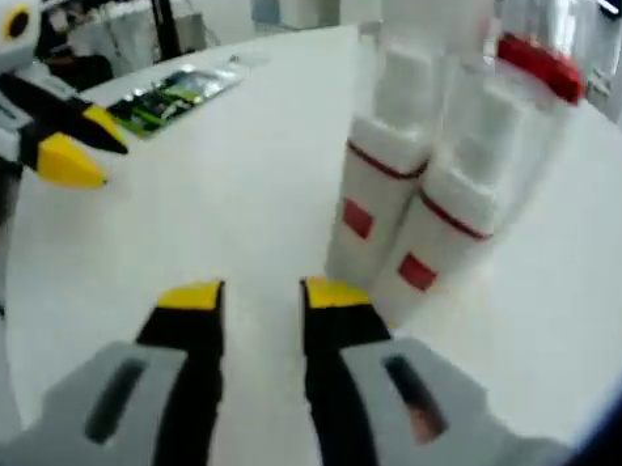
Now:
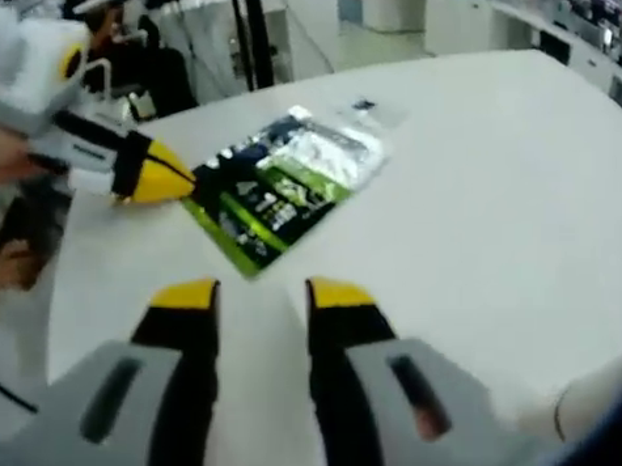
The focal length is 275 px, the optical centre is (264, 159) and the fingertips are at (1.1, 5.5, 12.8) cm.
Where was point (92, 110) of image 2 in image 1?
[41, 77]
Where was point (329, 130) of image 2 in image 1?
[209, 75]
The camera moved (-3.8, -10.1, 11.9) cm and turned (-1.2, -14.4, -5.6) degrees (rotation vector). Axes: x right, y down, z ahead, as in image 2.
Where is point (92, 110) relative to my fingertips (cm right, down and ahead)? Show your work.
In image 1: (41, 77)
Lens distortion: too large to triangulate
Estimated depth ≈ 19.1 cm
Right of the camera ≈ -14.1 cm
Down from the camera ≈ -4.0 cm
From the fingertips = (right, down, depth) − fingertips = (-14.1, -4.0, 19.1) − (1.1, 5.5, 12.8) = (-15.2, -9.5, 6.3) cm
Would the fingertips close on that exact spot? no
